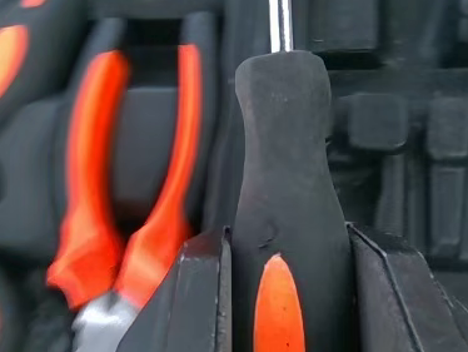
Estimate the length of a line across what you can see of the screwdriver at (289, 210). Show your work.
Physical span ≈ 1.8 cm
Edge pixels: (238, 210), (342, 210)
Span in pixels = 342 − 238 = 104 px
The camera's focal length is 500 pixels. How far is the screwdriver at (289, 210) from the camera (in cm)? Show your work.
Distance from the camera = focal length × physical span / span in pixels = 500 × 1.8 / 104 = 8.7 cm
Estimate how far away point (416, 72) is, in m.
0.163
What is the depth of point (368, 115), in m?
0.145
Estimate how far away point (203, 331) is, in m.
0.063
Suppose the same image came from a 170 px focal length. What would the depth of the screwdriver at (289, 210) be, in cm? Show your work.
Distance from the camera = focal length × physical span / span in pixels = 170 × 1.8 / 104 = 2.9 cm
